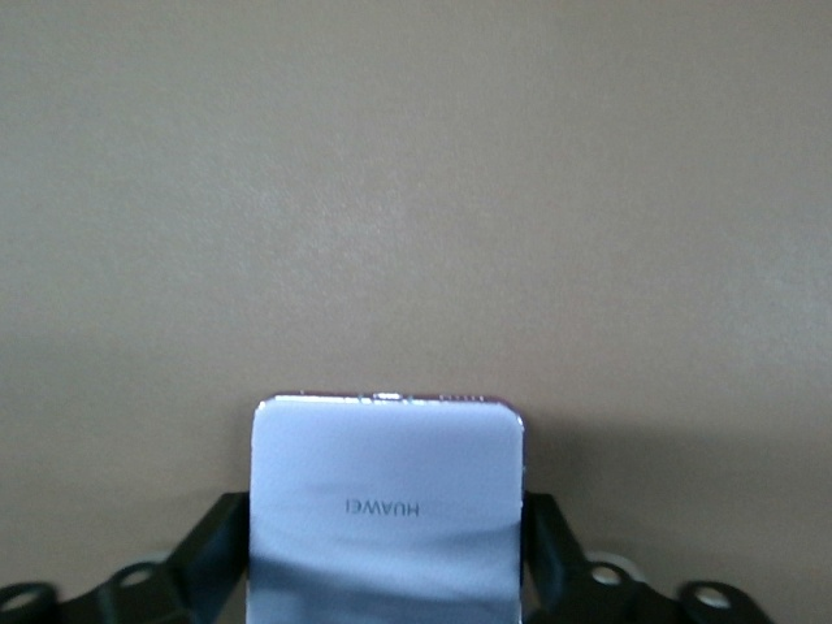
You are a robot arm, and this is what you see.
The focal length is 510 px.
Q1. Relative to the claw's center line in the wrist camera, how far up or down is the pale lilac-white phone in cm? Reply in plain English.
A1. Should be 2.0 centimetres up.

